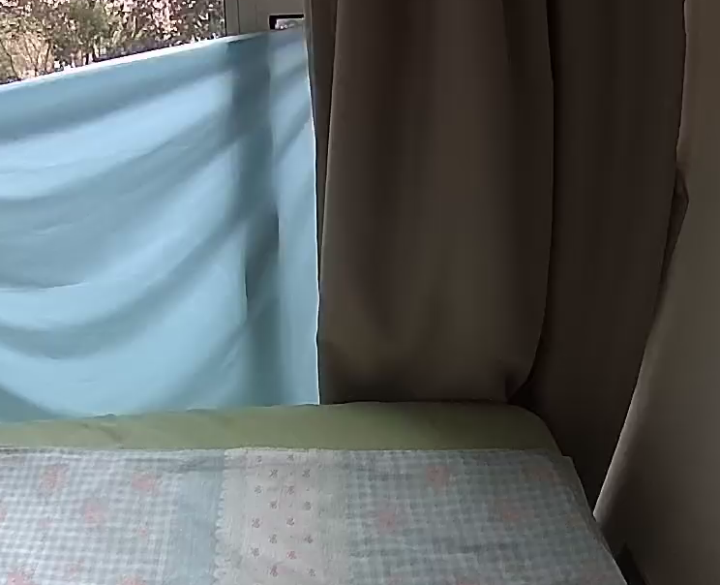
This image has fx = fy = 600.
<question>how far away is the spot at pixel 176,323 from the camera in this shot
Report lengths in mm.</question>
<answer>Around 1163 mm</answer>
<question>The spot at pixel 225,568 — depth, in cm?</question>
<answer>Around 68.6 cm</answer>
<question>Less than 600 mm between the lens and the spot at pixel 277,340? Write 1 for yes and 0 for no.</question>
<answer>0</answer>
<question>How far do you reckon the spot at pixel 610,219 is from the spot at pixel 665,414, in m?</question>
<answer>Around 0.325 m</answer>
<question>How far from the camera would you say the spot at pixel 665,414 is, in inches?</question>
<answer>Around 34.5 in</answer>
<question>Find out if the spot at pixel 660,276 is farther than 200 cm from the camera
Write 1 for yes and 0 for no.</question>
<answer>0</answer>
